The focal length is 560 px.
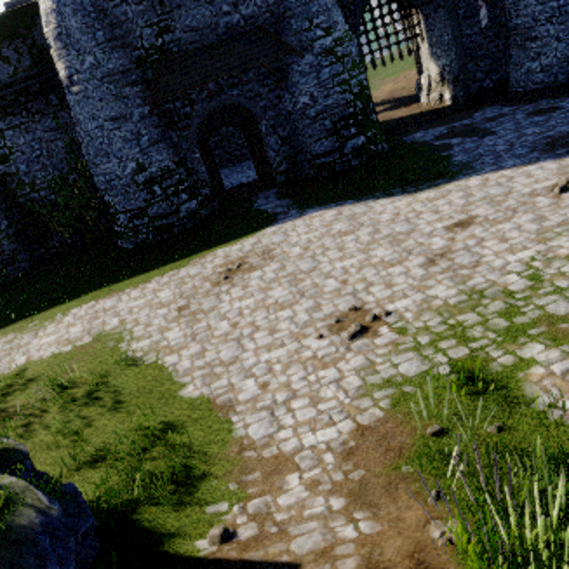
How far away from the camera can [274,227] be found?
18817mm

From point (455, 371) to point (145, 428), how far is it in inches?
218

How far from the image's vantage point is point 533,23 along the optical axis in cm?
2496

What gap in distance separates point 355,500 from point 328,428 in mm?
1639

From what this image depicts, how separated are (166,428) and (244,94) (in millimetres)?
15884

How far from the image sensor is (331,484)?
8.00 metres

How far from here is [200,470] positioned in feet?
29.5

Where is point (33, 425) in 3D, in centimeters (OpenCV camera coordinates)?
(-542, 303, 1155)

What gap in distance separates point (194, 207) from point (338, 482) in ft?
53.0

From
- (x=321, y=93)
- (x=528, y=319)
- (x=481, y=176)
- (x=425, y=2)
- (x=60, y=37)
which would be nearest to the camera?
(x=528, y=319)

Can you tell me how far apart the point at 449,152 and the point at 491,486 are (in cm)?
1656

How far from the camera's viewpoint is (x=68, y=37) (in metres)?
19.1

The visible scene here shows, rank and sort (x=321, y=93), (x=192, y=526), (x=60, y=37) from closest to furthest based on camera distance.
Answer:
(x=192, y=526) < (x=60, y=37) < (x=321, y=93)

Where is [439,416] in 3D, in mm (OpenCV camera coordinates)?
(2216, 1924, 8733)

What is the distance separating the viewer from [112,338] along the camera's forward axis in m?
14.3

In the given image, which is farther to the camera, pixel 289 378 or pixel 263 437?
pixel 289 378

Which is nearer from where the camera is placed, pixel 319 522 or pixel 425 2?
pixel 319 522

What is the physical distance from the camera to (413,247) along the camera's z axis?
14.1 meters

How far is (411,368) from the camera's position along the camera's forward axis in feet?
32.5

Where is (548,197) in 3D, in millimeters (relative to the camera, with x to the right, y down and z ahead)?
(6301, -2163, 14421)

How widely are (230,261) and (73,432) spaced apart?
7567 millimetres

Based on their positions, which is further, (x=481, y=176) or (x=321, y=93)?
(x=321, y=93)

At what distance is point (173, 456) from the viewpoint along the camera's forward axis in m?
9.46
